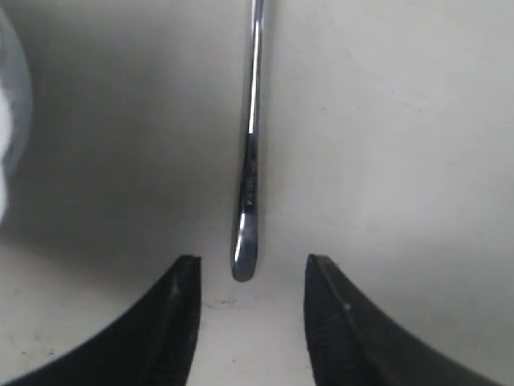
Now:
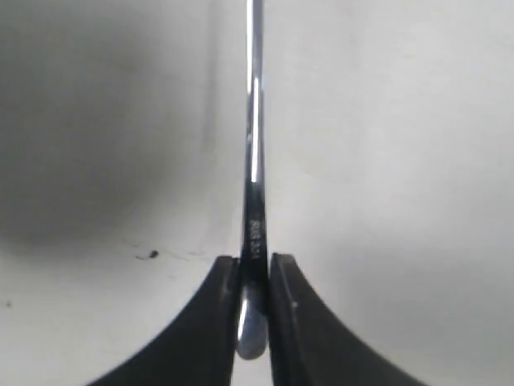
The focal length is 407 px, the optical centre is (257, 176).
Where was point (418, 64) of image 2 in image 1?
[441, 118]
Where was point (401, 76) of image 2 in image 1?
[424, 130]
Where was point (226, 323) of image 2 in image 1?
on the gripper
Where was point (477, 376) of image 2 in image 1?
out of view
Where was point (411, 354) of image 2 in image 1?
out of view
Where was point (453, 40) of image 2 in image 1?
[476, 94]
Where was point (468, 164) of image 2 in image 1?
[494, 210]
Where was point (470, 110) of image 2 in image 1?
[494, 159]
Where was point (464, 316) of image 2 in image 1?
[493, 357]
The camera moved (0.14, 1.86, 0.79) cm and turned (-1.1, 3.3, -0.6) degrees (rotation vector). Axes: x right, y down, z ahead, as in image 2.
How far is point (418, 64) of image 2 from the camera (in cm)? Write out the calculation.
Match in image 1: (441, 118)
Lens distortion: small
Corrected for the turn = (441, 118) rotated by (1.1, -3.3, 0.6) degrees = (415, 113)
Parallax in y = 113 - 64 = 49 px
Pixels from centre = 113 - 176 = -63 px
Depth = (focal length × move down - pixels from centre × move ahead) / parallax = (407 × 1.86 - (-63) × 0.79) / 49 = (757.02 - (-49.77)) / 49 = 806.79 / 49 = 16.5 cm
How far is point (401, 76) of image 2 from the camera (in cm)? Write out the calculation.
Match in image 1: (424, 130)
Lens distortion: small
Corrected for the turn = (424, 130) rotated by (1.1, -3.3, 0.6) degrees = (398, 125)
Parallax in y = 125 - 76 = 49 px
Pixels from centre = 125 - 176 = -51 px
Depth = (focal length × move down - pixels from centre × move ahead) / parallax = (407 × 1.86 - (-51) × 0.79) / 49 = (757.02 - (-40.29)) / 49 = 797.31 / 49 = 16.3 cm
